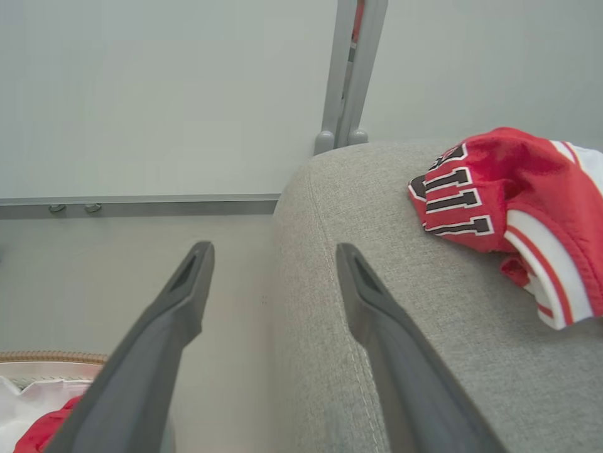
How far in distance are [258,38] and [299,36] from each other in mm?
68

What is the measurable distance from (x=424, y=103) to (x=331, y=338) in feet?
1.85

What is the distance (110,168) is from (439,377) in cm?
71.4

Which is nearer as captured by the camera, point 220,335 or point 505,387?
point 505,387

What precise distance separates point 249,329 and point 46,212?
62.3cm

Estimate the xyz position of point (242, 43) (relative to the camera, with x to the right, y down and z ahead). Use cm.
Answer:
(-9.7, -30.6, 50.3)

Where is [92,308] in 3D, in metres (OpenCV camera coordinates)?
(-0.391, 0.155, 0.533)

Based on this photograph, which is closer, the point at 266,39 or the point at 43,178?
the point at 266,39

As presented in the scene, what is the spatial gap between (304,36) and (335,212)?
37.6 centimetres

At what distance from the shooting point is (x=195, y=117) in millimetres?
572

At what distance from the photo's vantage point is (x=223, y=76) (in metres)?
0.53

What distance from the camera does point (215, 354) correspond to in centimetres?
50.2

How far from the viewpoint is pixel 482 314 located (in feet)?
0.67

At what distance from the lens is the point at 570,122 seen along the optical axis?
0.70 metres

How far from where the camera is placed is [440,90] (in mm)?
618

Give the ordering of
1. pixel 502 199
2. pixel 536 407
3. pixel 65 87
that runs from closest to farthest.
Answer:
pixel 536 407
pixel 502 199
pixel 65 87

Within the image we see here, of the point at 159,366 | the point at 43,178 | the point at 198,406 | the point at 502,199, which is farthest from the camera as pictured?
the point at 43,178

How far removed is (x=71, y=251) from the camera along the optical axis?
0.62 metres

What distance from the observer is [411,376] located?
6.6cm

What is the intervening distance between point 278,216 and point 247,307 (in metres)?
0.26

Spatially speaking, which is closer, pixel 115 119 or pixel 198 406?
pixel 198 406

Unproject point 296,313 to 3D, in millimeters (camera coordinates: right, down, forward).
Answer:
(-4, 75, 268)

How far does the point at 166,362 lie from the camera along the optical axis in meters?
0.07
